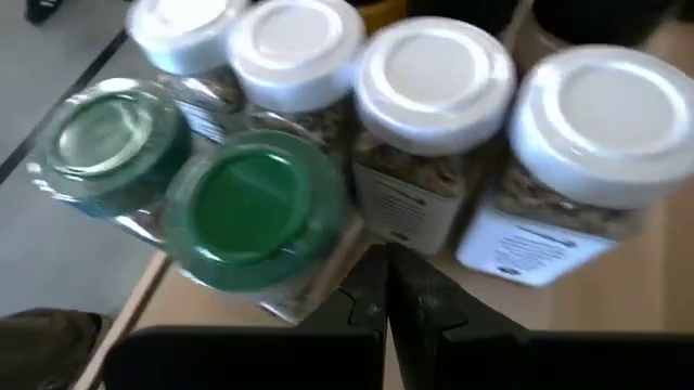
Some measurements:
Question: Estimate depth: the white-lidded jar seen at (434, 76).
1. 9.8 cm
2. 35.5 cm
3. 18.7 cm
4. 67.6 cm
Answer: 1

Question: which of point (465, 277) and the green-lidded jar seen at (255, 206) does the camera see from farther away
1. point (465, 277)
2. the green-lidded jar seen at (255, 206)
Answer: 1

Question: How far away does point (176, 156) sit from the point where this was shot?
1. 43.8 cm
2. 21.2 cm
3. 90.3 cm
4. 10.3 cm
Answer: 4

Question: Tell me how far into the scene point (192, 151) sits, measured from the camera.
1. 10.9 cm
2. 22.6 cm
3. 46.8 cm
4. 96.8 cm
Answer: 1

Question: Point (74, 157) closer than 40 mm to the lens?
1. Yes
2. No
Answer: 2

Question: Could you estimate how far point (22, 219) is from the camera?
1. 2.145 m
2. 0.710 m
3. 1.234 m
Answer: 3

